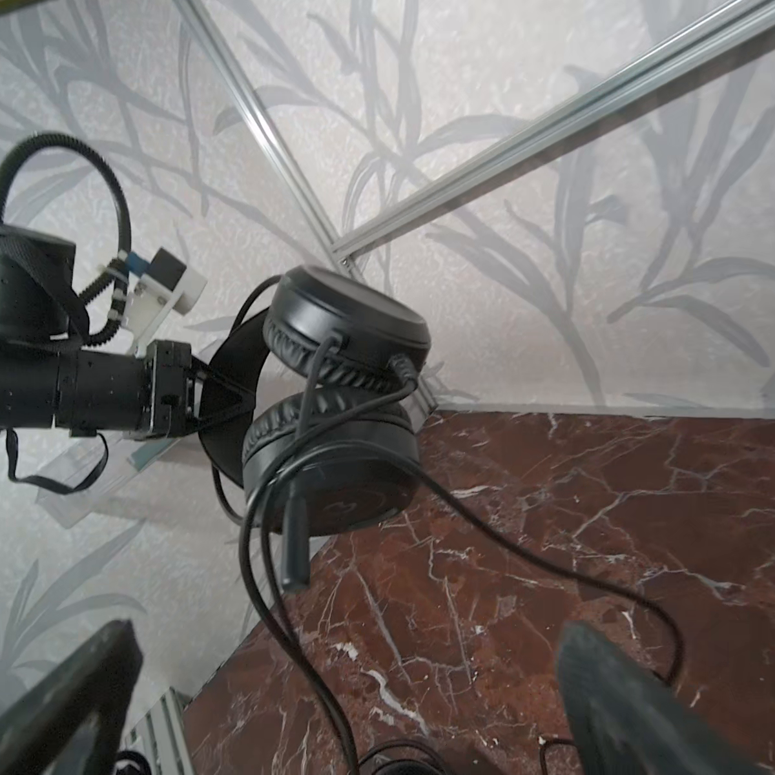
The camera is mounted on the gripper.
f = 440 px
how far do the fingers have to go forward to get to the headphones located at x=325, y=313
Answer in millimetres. 149
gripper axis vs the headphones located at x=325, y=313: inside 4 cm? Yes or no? yes
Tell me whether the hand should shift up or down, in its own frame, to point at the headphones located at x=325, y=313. up
